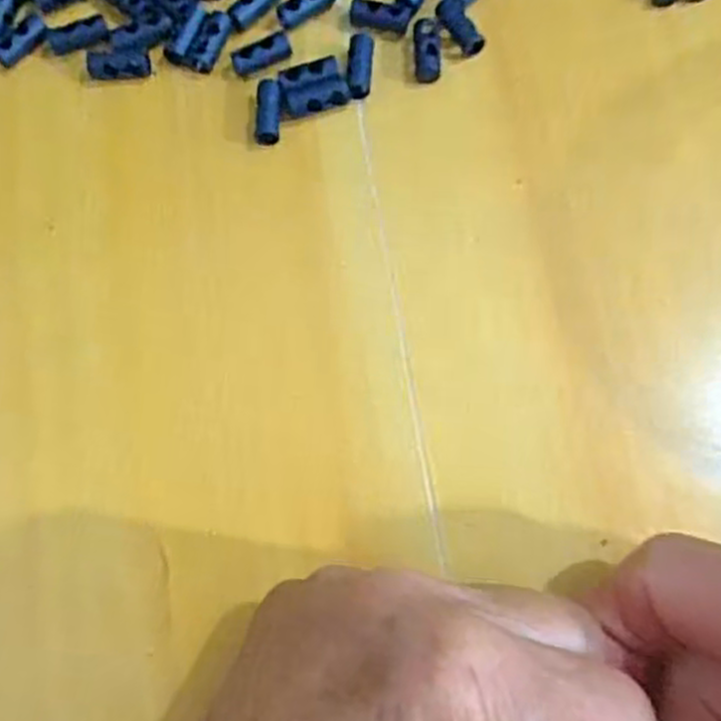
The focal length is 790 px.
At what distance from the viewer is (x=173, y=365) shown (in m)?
0.213

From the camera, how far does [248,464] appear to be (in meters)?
0.206

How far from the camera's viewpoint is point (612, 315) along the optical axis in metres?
0.216

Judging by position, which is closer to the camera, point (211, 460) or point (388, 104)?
point (211, 460)

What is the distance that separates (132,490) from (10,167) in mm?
106

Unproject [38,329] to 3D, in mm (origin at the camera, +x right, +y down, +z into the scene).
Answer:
(-89, -9, 218)

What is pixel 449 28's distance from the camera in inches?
9.40

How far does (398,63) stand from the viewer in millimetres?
241

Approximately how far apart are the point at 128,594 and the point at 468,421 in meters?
0.099

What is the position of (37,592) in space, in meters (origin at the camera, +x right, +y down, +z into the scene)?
(-0.083, 0.060, 0.202)

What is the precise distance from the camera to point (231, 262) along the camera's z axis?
0.223 m

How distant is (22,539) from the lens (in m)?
0.205

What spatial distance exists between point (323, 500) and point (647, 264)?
111 mm

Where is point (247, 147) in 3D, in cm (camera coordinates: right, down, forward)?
(-3.4, -6.3, 23.4)

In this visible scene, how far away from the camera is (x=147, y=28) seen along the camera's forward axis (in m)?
0.239

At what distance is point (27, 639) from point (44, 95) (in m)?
0.159

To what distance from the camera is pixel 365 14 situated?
0.239 m

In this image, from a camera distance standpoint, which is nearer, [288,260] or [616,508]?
[616,508]

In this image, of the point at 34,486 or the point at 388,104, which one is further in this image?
the point at 388,104

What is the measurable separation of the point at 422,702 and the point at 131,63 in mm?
200

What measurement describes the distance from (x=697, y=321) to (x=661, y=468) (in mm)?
42
